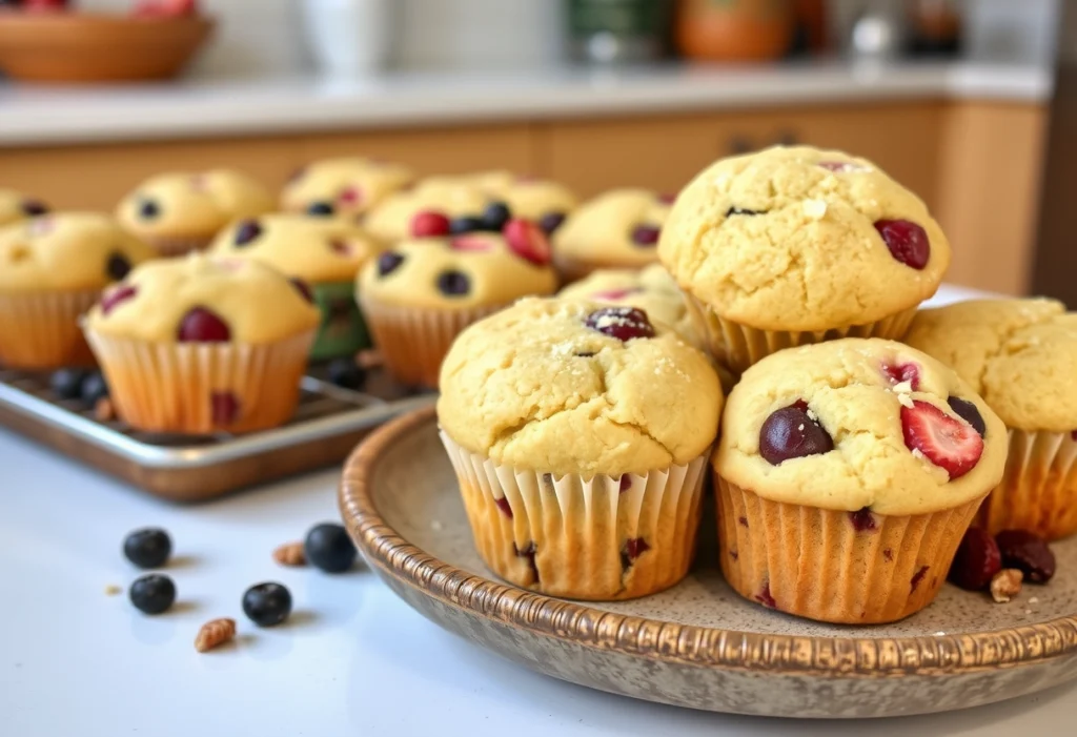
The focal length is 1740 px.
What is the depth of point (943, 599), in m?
0.46
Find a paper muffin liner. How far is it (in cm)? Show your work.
Position in the image: (836, 557)
Opposite edges: (719, 547), (948, 566)
Span in pixels = sqrt((948 - 719)^2 + (566 - 547)^2) = 230 px
Real span ≈ 5.8 cm
Distance from the camera = focal length * real span / span in pixels = 1740 * 5.8 / 230 = 43.9 cm
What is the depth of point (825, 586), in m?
0.44
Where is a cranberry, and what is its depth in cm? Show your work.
Position in the image: (792, 435)
Opposite edges: (759, 438), (828, 433)
Span in pixels = sqrt((828 - 759)^2 + (438 - 433)^2) = 69 px
Real span ≈ 1.7 cm
Distance from the camera = focal length * real span / span in pixels = 1740 * 1.7 / 69 = 42.9 cm
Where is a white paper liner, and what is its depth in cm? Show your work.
Position in the image: (583, 526)
Opposite edges: (466, 509), (694, 539)
Span in pixels = sqrt((694 - 466)^2 + (539 - 509)^2) = 230 px
Real span ≈ 6.1 cm
Distance from the camera = focal length * real span / span in pixels = 1740 * 6.1 / 230 = 46.1 cm
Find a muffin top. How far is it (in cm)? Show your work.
Position in the image: (803, 241)
Opposite edges: (663, 230), (949, 251)
Span in pixels = sqrt((949 - 663)^2 + (251 - 230)^2) = 287 px
Real span ≈ 7.9 cm
Distance from the camera = focal length * real span / span in pixels = 1740 * 7.9 / 287 = 47.9 cm
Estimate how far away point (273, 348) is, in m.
0.58
